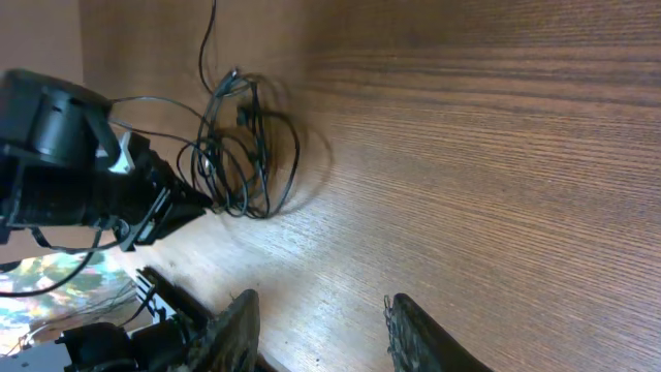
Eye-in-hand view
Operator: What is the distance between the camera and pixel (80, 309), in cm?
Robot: about 222.5cm
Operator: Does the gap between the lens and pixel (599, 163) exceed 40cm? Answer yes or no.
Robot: no
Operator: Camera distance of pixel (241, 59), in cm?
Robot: about 38.2cm
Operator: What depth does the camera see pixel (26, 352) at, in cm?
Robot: about 35.5cm
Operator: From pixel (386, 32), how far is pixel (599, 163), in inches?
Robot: about 6.5in
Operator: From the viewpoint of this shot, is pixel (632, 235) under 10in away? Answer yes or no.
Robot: yes
